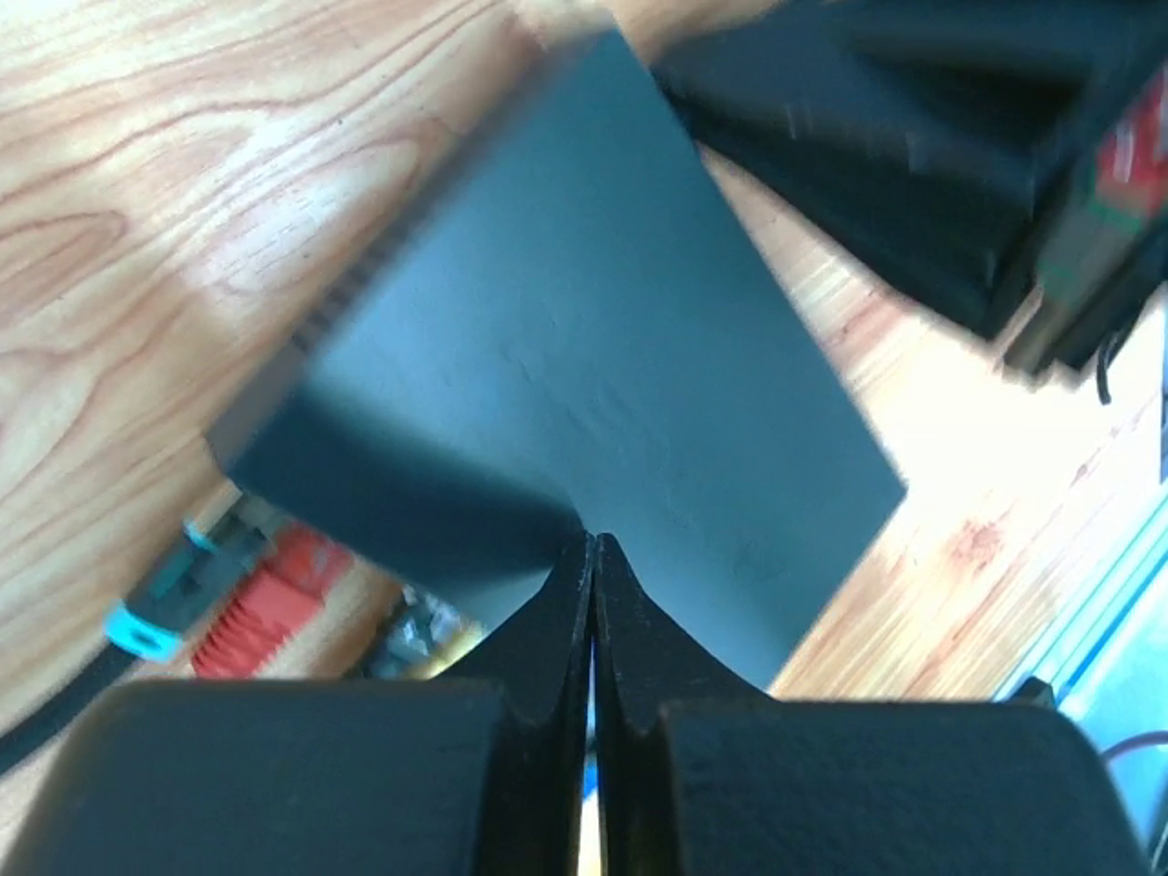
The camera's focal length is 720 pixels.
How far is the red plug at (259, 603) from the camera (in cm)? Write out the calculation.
Physical size ~ 1.4 cm
Opposite edges: (239, 588), (296, 631)
Size in pixels = sqrt((296 - 239)**2 + (631 - 588)**2) = 71 px
Depth = focal length * physical size / size in pixels = 720 * 1.4 / 71 = 14.2 cm
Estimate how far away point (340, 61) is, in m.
0.122
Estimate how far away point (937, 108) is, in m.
0.117
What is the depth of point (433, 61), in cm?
13.1
